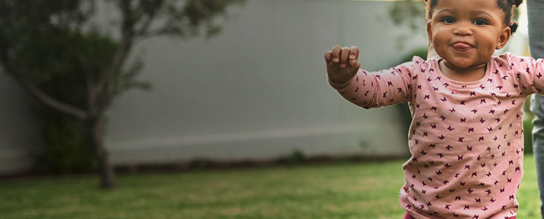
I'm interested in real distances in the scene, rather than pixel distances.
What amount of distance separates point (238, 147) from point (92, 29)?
10.4ft

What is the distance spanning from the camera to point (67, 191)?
7385 mm

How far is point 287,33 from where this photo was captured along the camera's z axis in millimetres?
11412

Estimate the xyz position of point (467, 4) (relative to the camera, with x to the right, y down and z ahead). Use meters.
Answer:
(0.47, -0.25, 1.54)

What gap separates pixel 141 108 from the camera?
1059cm

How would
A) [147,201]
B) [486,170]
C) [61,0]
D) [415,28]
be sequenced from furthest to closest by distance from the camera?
[415,28]
[61,0]
[147,201]
[486,170]

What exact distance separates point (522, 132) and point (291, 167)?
8805mm

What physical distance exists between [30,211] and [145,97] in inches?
193

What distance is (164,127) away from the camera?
10720 mm

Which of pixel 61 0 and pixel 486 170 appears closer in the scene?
pixel 486 170

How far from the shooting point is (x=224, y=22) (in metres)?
10.7

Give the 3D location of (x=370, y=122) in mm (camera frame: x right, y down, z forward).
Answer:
(1808, 241, 11946)

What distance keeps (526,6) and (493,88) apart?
29.3 inches

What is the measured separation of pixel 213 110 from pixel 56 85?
2.64 meters

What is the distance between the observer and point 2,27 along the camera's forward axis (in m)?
7.50

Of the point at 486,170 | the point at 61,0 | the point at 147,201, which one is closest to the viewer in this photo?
the point at 486,170

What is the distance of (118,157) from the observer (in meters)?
10.4

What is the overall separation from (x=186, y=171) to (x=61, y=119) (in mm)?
1938

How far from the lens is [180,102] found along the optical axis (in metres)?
10.8

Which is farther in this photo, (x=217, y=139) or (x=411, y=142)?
(x=217, y=139)

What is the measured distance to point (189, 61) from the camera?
10881 millimetres

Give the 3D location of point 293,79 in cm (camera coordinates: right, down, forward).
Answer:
(38, -53, 1149)

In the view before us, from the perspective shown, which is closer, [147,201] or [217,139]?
[147,201]
